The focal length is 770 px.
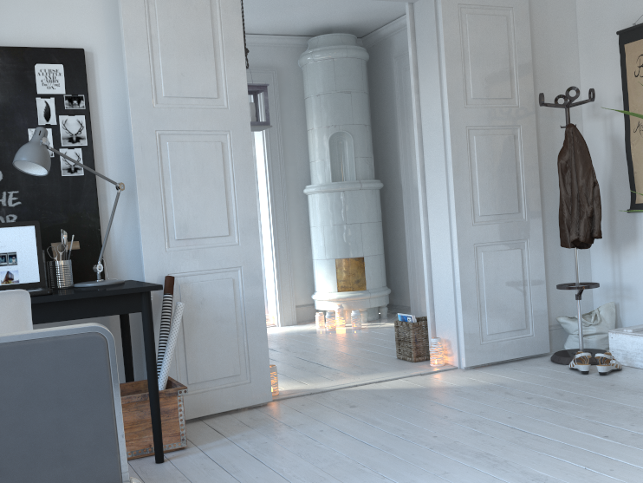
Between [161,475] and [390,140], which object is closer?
[161,475]

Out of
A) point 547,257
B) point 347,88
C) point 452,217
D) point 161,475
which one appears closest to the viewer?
point 161,475

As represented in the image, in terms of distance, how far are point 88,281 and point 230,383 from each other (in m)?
0.91

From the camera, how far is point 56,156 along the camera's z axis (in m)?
3.72

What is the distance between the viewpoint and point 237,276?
407cm

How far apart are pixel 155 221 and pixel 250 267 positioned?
0.59 m

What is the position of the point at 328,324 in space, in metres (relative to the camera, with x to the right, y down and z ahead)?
(0.07, 0.75, 6.90)

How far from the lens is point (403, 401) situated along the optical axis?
4011 mm

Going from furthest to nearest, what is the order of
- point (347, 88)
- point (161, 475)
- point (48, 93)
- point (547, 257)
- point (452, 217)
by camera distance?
point (347, 88), point (547, 257), point (452, 217), point (48, 93), point (161, 475)

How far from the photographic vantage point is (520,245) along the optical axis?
193 inches

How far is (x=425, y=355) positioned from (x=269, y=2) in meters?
3.19

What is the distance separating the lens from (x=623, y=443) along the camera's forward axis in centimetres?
304

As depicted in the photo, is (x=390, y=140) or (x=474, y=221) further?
(x=390, y=140)

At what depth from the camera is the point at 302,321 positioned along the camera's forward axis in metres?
7.62

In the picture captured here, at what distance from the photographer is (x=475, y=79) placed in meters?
4.75

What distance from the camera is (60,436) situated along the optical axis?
153 cm

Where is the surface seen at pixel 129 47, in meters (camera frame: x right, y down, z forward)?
(-0.94, -0.94, 3.76)

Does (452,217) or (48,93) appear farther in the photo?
(452,217)

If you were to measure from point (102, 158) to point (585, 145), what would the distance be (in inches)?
110

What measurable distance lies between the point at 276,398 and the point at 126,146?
1587 mm

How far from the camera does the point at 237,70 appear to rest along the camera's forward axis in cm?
409

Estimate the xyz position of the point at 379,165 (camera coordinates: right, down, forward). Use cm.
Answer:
(60, -78, 791)

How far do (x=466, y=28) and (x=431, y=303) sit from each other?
1738 mm
